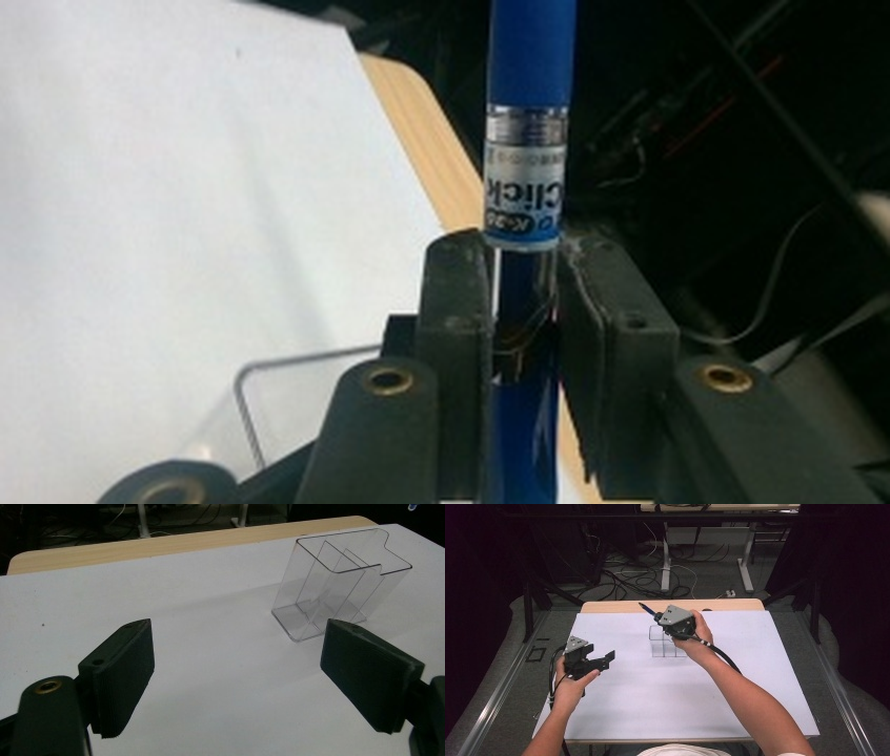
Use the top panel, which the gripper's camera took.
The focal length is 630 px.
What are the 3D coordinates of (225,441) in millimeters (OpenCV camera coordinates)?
(-90, 78, 260)

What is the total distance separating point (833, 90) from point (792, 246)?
394mm

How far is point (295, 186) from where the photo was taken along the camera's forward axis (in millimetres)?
372

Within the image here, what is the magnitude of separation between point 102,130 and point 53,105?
0.078 ft

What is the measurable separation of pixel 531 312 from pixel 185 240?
25.3cm

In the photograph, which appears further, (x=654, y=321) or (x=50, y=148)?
(x=50, y=148)

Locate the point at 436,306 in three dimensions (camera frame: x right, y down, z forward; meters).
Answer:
(-0.001, 0.007, 0.082)

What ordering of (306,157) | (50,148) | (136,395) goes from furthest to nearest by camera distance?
1. (306,157)
2. (50,148)
3. (136,395)

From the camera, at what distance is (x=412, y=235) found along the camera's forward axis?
0.410 m

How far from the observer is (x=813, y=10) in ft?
5.571

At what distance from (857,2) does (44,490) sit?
1980mm

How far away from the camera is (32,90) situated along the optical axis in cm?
30.5

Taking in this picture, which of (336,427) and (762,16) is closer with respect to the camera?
(336,427)

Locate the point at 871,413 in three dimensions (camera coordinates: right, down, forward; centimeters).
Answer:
(91.9, 34.8, 131.4)

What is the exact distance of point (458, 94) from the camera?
1539 millimetres

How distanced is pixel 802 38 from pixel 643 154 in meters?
0.523

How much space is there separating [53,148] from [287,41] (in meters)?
0.202

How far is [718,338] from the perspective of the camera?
1.626 m

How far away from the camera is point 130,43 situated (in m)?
0.361

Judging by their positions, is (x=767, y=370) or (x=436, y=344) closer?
(x=436, y=344)

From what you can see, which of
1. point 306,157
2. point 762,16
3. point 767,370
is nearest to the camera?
point 306,157

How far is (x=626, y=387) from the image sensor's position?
7.6 cm

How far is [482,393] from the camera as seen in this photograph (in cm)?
7.8
